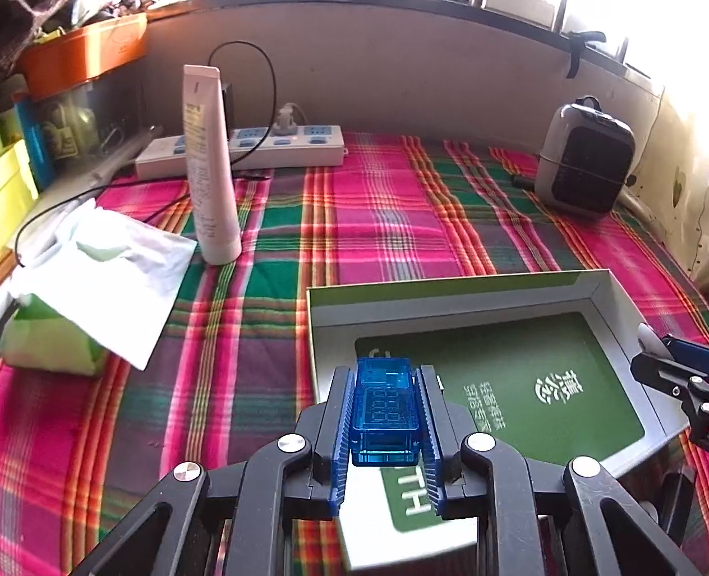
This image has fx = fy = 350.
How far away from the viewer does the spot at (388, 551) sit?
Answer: 4.9 inches
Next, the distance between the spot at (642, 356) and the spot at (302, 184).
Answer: 13.1 inches
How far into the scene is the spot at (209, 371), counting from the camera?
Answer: 7.5 inches
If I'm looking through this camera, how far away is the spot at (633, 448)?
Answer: 6.1 inches
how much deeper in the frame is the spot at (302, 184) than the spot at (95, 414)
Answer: 7.4 inches
